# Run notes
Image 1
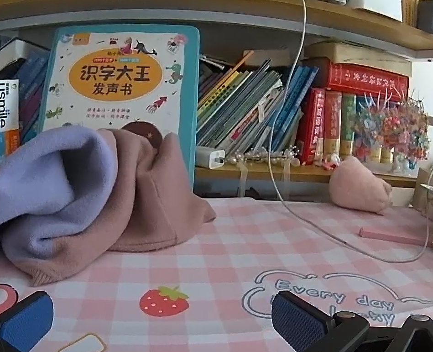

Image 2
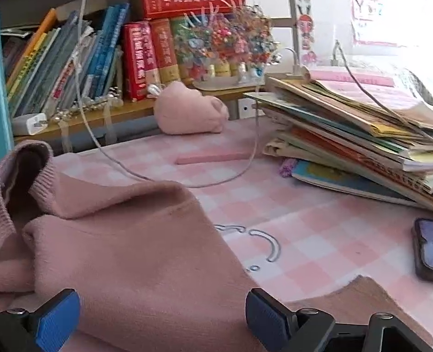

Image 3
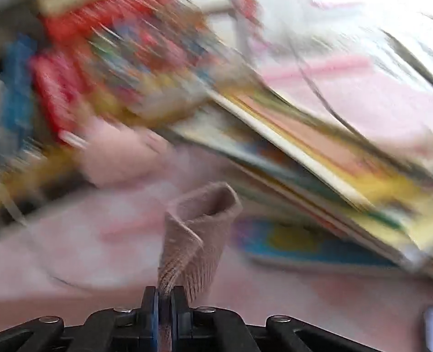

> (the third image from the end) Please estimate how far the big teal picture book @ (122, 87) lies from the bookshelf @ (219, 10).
About 24cm apart.
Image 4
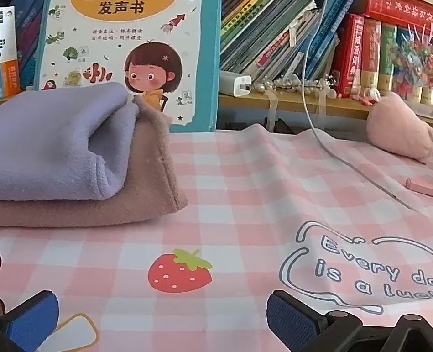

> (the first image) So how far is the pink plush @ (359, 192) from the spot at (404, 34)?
The distance is about 33cm.
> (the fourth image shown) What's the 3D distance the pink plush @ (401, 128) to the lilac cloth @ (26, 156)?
About 44cm, straight-line.
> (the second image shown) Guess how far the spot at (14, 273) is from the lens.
The depth is 16cm.
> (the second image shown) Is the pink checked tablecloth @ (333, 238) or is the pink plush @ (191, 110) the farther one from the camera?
Probably the pink plush.
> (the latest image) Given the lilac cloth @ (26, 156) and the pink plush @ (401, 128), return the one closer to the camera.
The lilac cloth sits closer.
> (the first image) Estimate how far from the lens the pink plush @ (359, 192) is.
The depth is 50cm.
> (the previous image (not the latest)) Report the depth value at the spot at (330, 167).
Looks like 20cm.
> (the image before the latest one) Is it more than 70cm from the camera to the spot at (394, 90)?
No.
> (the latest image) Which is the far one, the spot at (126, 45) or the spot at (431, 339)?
That would be the spot at (126, 45).
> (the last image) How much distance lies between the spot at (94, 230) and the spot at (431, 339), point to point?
Looks like 22cm.
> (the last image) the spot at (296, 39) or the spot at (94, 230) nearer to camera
The spot at (94, 230) is closer.
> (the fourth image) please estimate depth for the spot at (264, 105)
Roughly 46cm from the viewpoint.
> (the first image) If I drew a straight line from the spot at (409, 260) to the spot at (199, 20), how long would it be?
52cm or so.
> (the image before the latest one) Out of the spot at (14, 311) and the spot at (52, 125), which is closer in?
The spot at (14, 311), by the look of it.
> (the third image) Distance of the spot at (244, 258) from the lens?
Roughly 26cm.
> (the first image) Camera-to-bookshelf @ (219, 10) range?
About 57cm from the camera.
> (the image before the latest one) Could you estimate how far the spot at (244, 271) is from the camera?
25cm, roughly.
